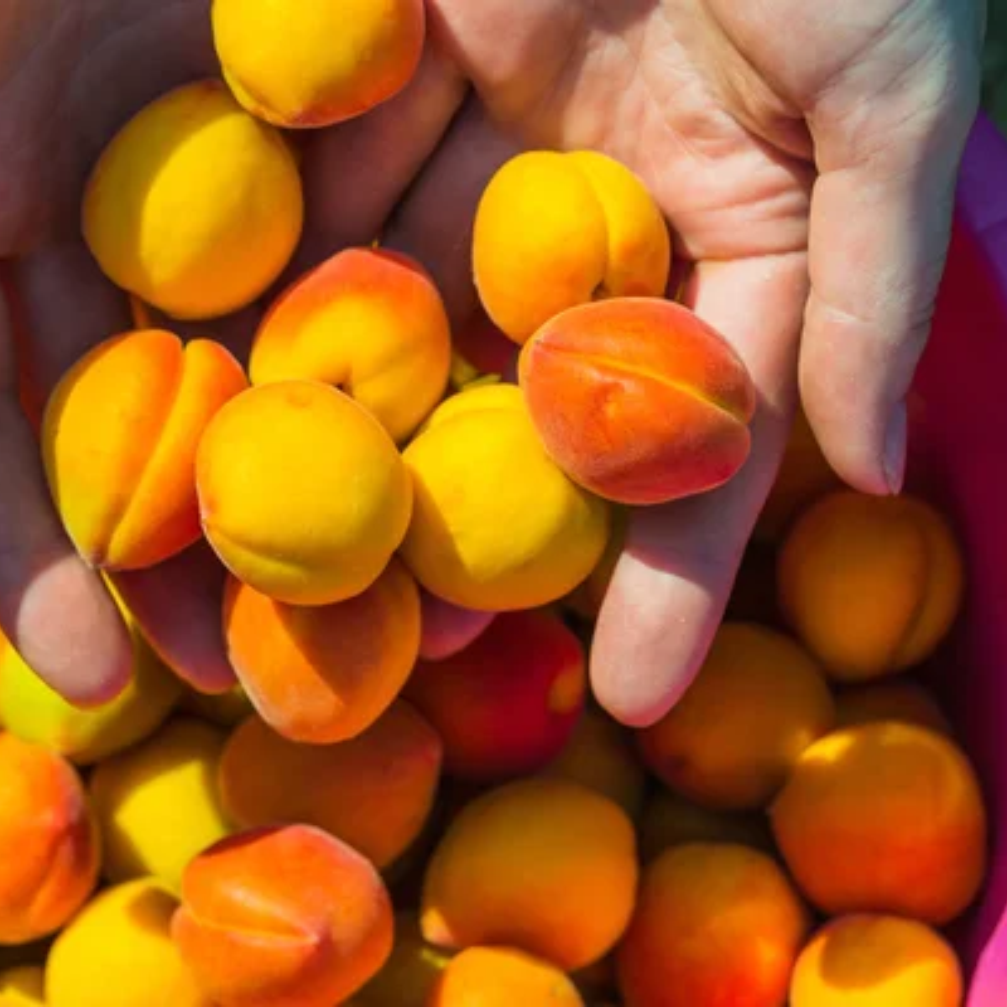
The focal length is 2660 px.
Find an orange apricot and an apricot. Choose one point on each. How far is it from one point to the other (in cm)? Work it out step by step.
Orange apricot: pixel (638, 399), depth ≈ 45.0 cm
Apricot: pixel (134, 444), depth ≈ 46.9 cm
Gap across the image ≈ 8.7 cm
Depth gap = 46.9 − 45.0 = 1.9 cm
Distance = √(gap across the image² + depth gap²) = √(8.7² + 1.9²) = 8.9 cm
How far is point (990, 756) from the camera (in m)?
0.555
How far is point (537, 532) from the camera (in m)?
0.464
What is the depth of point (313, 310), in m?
0.489
